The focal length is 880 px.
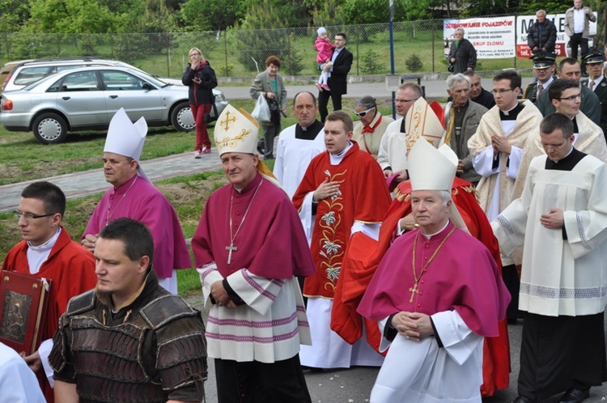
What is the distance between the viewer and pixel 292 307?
575 cm

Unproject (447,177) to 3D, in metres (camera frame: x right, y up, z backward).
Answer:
(0.82, 0.14, -5.01)

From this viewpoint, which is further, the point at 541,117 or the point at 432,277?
the point at 541,117

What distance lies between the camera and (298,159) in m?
8.21

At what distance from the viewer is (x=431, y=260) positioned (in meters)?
4.91

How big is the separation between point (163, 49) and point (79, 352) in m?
28.9

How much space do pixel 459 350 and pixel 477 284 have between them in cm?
38

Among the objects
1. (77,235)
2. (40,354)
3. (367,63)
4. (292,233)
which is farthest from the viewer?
(367,63)

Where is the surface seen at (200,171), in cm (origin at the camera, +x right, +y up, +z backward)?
(-169, 50, -1445)

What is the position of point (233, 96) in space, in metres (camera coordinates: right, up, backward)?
(-2.23, 3.34, -28.03)

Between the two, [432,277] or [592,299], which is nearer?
[432,277]

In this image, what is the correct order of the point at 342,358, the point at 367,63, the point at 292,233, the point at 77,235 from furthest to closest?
the point at 367,63, the point at 77,235, the point at 342,358, the point at 292,233

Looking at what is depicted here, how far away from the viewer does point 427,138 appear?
22.1 ft

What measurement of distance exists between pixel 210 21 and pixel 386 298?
4293 cm

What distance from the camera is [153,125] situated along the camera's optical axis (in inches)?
788

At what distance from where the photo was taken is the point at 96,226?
6.10 m

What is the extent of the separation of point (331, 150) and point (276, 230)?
1.83 meters

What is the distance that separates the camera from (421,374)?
16.1ft

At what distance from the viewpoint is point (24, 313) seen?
4617 mm

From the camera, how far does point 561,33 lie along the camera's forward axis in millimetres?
26750

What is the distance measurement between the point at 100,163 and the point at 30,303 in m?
11.2

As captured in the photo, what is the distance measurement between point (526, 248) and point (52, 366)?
3.71 meters
